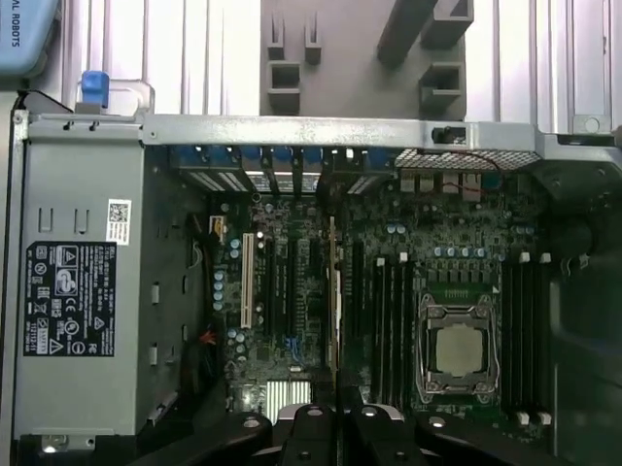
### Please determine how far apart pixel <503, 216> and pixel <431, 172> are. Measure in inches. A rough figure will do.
4 in

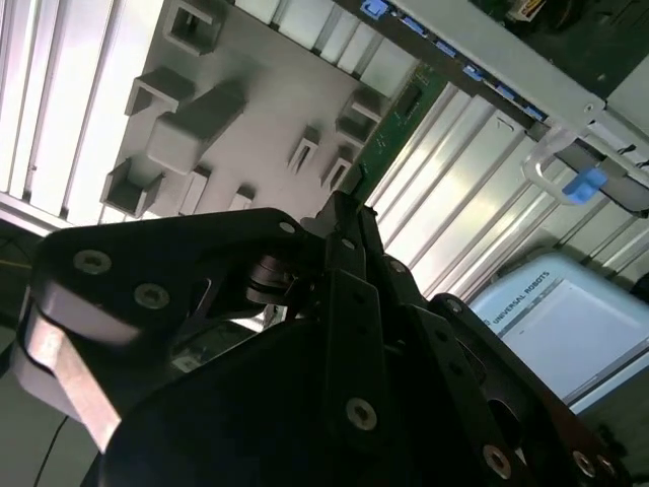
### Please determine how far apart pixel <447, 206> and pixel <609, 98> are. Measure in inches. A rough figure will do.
9 in

